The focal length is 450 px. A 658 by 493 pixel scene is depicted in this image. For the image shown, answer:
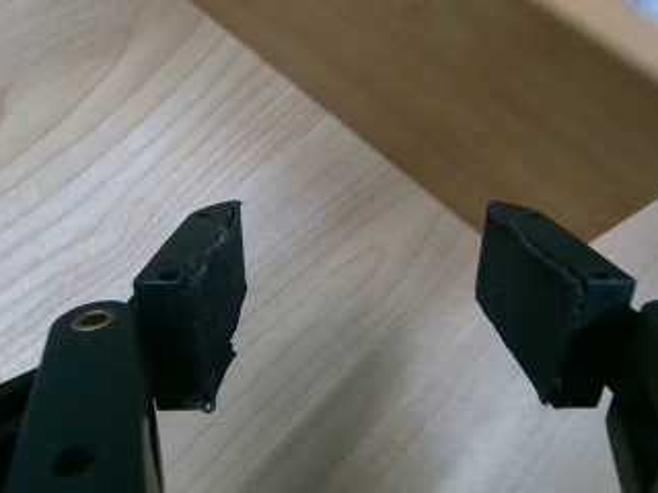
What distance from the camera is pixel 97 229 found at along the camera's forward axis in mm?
136

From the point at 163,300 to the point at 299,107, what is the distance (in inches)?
4.38

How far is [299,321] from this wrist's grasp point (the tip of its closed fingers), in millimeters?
32

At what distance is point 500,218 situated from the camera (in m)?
0.09

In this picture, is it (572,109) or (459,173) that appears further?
(459,173)

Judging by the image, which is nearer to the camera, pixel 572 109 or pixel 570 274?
pixel 570 274

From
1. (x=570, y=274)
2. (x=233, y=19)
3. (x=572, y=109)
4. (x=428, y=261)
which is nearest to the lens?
(x=570, y=274)

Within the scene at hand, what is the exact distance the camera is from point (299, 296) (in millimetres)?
134

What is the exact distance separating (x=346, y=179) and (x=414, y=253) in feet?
0.11

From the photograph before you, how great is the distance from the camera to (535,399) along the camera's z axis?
128 mm

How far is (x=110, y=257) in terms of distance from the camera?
0.436ft

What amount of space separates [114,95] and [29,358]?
0.09 meters

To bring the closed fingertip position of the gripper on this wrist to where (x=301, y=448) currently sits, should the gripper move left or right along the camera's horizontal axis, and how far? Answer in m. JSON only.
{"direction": "left", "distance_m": 0.019}

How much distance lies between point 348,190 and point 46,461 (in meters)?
0.12

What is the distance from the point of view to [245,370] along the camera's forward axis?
12.5 centimetres

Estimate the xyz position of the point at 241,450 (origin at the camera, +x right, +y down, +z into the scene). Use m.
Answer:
(-0.023, 0.054, 0.117)

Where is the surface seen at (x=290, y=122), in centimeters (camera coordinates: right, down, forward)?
(-1.3, -4.4, 15.8)

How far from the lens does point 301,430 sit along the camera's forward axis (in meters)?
0.12

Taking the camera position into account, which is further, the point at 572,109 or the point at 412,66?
the point at 412,66

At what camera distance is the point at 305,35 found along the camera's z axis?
0.462ft

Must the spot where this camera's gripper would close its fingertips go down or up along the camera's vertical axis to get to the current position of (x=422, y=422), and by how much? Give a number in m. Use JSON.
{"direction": "down", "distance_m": 0.043}

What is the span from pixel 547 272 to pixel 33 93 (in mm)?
169

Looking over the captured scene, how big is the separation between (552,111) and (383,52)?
48 millimetres

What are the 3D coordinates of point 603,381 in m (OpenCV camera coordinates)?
(0.046, 0.023, 0.074)

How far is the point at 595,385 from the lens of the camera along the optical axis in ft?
0.24

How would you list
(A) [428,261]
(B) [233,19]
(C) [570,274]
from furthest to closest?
(B) [233,19] > (A) [428,261] > (C) [570,274]

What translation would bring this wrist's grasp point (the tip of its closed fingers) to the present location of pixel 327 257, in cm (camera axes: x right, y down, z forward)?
(-1.2, -0.3, 2.7)
